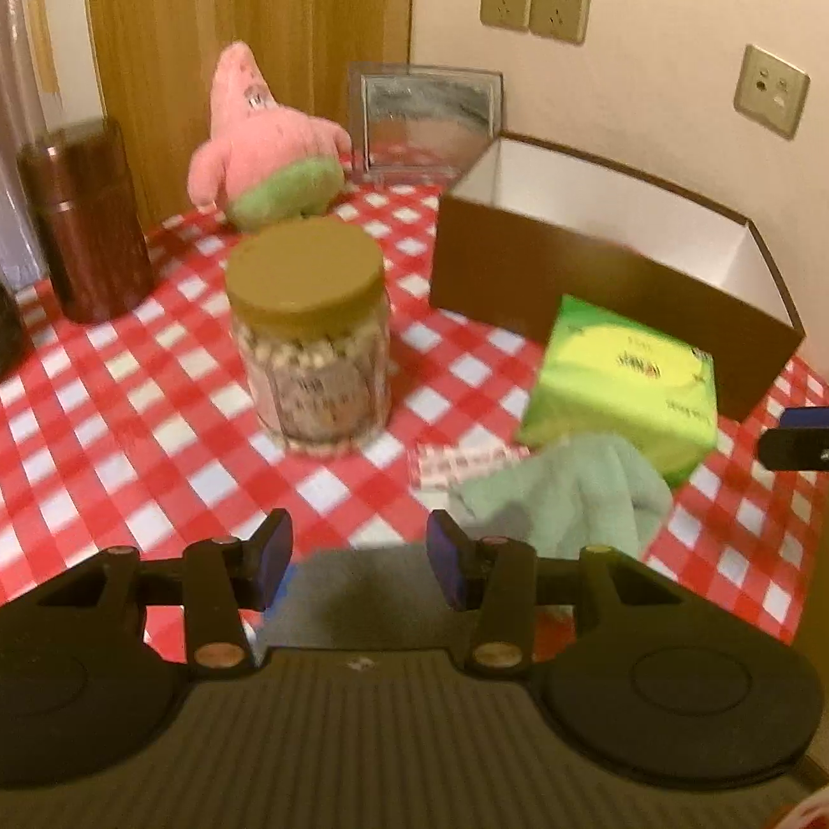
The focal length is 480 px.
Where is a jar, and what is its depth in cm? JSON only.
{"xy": [306, 286], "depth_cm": 24.6}
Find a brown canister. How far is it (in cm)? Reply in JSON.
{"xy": [76, 176], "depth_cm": 33.0}
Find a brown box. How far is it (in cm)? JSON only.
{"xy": [539, 222], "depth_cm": 33.0}
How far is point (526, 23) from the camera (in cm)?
47.0
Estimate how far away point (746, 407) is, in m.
0.332
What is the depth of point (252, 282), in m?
0.250
